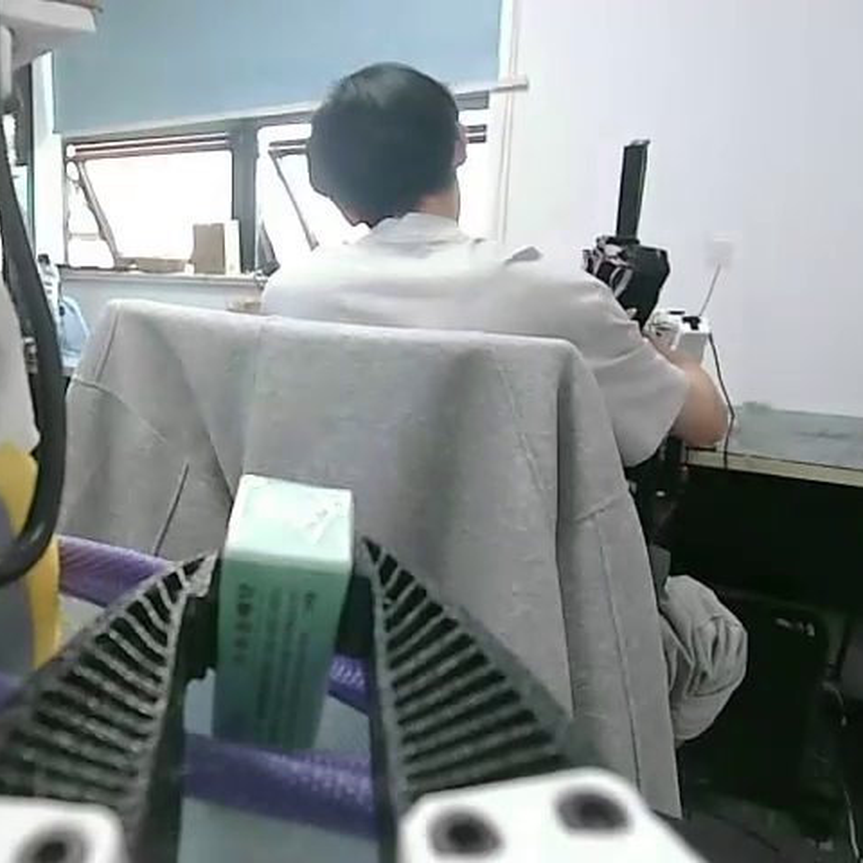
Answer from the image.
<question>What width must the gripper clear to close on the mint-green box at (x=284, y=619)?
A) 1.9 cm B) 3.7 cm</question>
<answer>A)</answer>
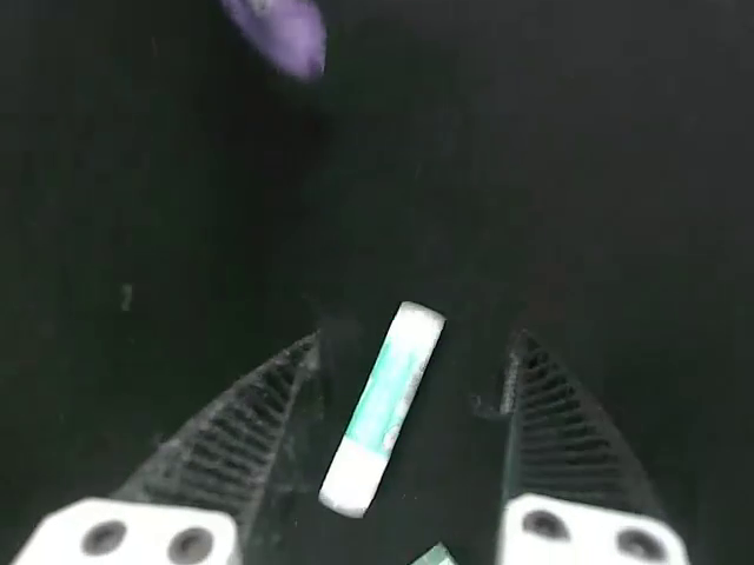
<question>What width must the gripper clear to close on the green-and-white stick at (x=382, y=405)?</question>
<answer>2.1 cm</answer>
